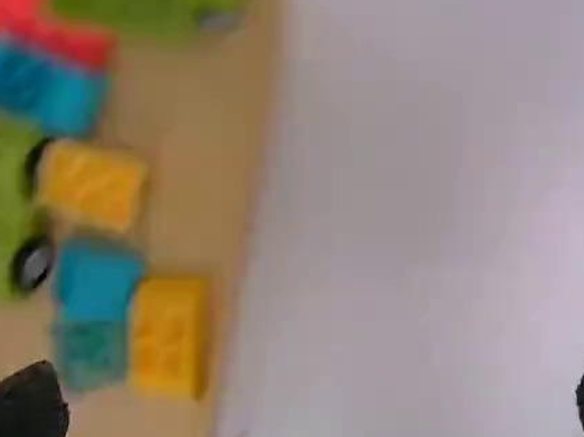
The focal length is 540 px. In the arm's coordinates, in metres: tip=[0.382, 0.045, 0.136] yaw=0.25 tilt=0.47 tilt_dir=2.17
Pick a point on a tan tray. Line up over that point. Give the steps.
Tan tray: at (227, 107)
Going straight down, the gripper lands at: (380, 260)
Error right in the picture ≈ -0.074 m
Error up in the picture ≈ 0.075 m
Picture right, in the arm's axes = (cos(yaw), sin(yaw)) = (cos(0.25), sin(0.25)) = (0.969, 0.247)
Picture up, in the arm's axes = (-sin(yaw), cos(yaw)) = (-0.247, 0.969)
Move = error right · picture right + error up · picture up = -0.074 · (0.969, 0.247) + 0.075 · (-0.247, 0.969) = (-0.090, 0.054) m
New position = tip + move = (0.382, 0.045) + (-0.090, 0.054) = (0.292, 0.099) m
Length of the move = √((-0.090)² + 0.054²) = 0.105 m
Lined up already (within 0.02 m)? 0.105 ≥ 0.02, so no
